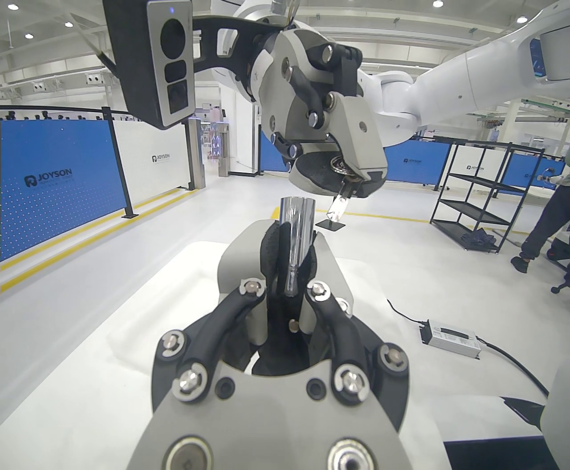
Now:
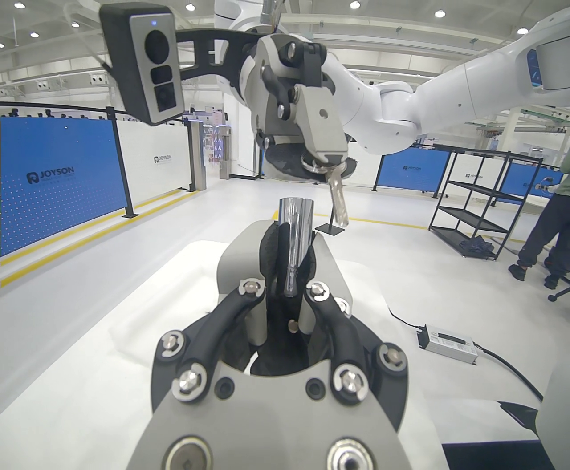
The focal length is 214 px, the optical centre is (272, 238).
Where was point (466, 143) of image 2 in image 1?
[466, 134]
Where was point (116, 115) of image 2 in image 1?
[113, 114]
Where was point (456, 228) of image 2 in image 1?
[457, 221]
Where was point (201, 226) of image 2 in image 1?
[201, 225]
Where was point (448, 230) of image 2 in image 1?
[449, 223]
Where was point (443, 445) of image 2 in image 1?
[446, 443]
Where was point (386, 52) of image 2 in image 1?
[384, 44]
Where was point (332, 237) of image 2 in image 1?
[332, 232]
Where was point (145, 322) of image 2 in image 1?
[144, 328]
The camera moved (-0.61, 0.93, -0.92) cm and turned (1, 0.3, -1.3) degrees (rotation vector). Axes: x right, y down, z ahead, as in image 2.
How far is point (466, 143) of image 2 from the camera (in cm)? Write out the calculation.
Match in image 1: (466, 134)
Lens distortion: too large to triangulate
Depth ≈ 514.1 cm
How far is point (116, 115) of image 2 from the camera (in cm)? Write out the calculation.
Match in image 1: (113, 114)
Lens distortion: too large to triangulate
Depth ≈ 222.9 cm
